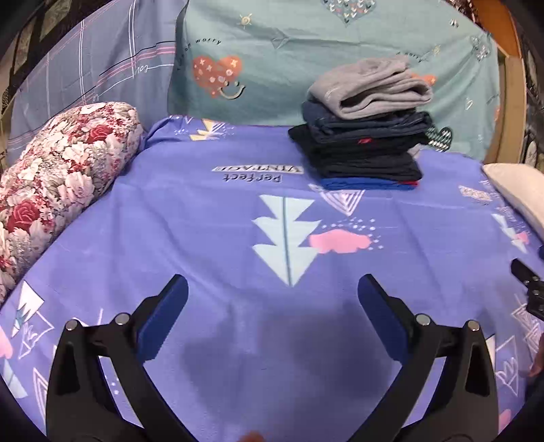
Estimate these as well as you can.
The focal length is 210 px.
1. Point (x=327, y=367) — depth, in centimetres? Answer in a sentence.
Point (x=327, y=367) lies at roughly 14.1 centimetres from the camera.
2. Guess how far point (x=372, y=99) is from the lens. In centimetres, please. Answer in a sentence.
In this image, the depth of point (x=372, y=99) is roughly 28.1 centimetres.
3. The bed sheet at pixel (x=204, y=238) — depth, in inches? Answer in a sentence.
The camera sees the bed sheet at pixel (x=204, y=238) at a depth of 10.6 inches.
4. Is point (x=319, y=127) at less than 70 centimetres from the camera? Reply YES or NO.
YES
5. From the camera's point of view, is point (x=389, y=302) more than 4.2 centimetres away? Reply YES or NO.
YES
